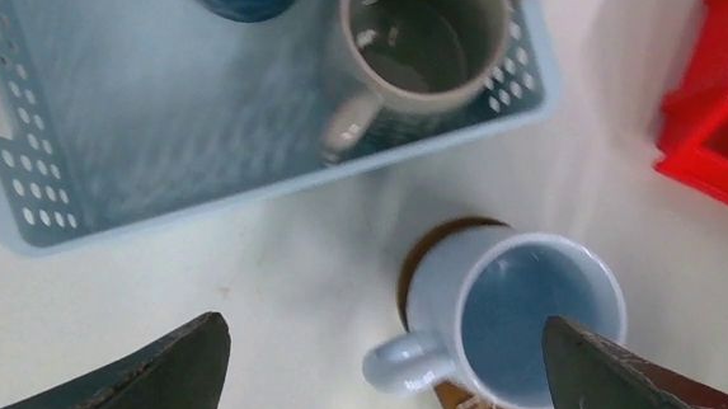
Tell me whether the jaws would still fall short of the basket seen at (40, 210) once pushed 6.7 cm along their axis.

yes

Along the viewing direction, how far away is the light blue mug seen at (515, 325)? A rough figure will do. Tell me briefly.

Estimated at 33 cm.

how far sideways is the light blue mug seen at (515, 325) from the tool tip
A rough figure will do. Tell me briefly.

8 cm right, roughly.

distance left right from fingers to the basket seen at (40, 210)? A rough figure will do. Reply in plain English.

18 cm left to line up with the basket seen at (40, 210).

